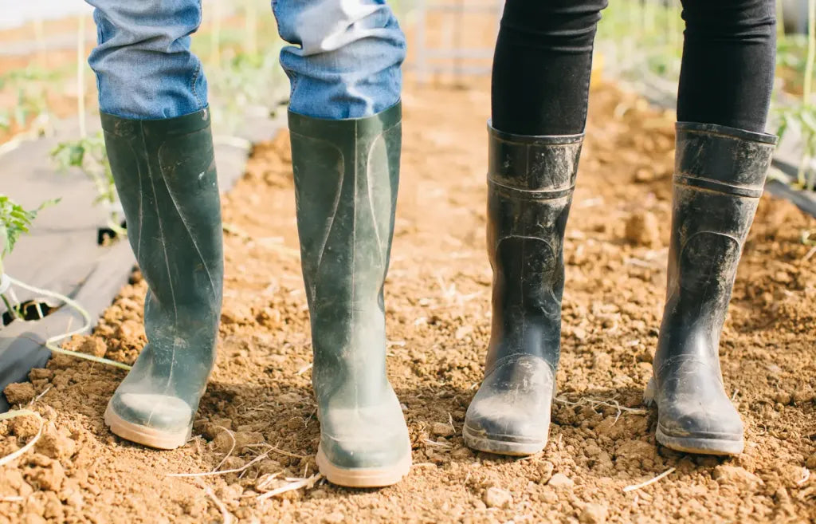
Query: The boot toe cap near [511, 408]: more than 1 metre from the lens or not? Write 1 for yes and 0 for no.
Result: 1
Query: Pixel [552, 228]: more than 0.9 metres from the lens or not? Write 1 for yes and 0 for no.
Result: 1
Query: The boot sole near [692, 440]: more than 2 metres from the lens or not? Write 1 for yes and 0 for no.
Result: 0
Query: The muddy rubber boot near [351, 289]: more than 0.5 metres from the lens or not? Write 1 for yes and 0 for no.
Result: 1
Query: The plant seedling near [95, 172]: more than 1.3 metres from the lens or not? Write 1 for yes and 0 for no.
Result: 1
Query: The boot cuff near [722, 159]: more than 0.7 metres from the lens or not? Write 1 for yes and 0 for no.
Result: 1
